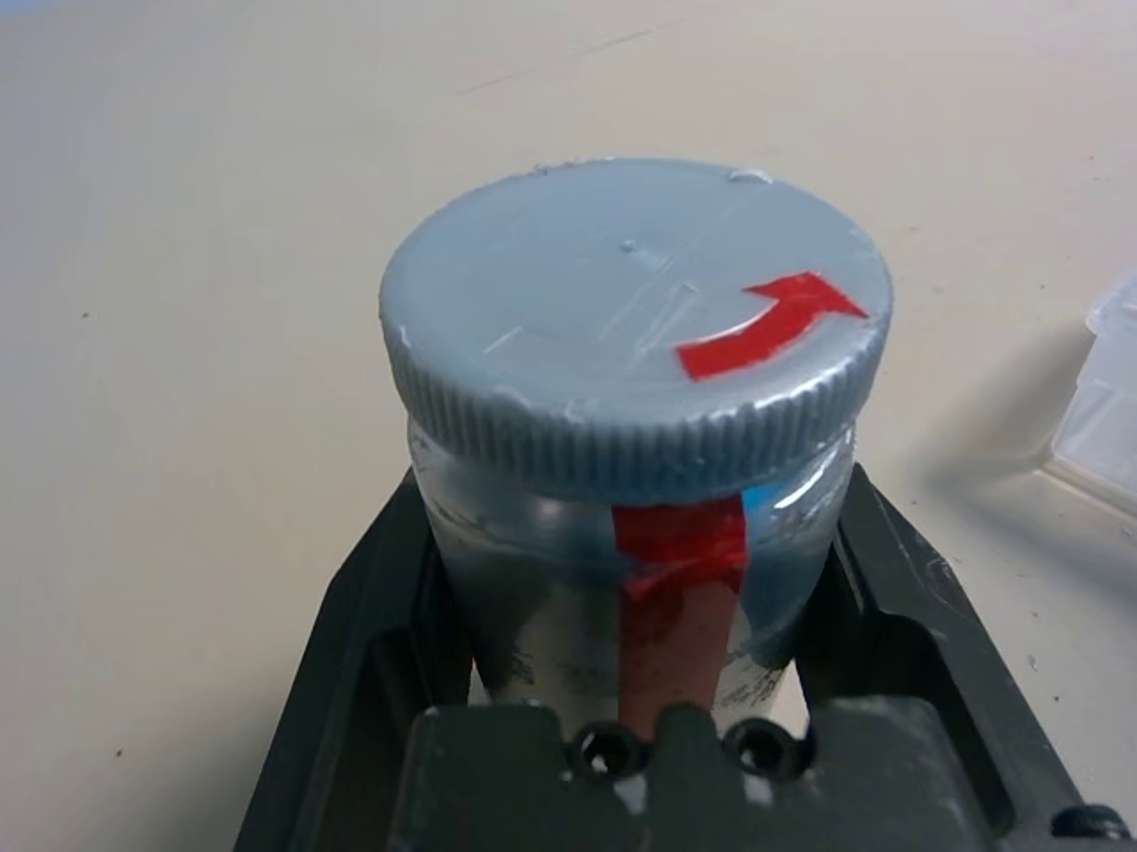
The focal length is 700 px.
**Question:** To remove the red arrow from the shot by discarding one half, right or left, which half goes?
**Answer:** Right.

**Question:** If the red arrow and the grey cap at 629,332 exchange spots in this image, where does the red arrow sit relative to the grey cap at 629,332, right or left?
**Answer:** Left.

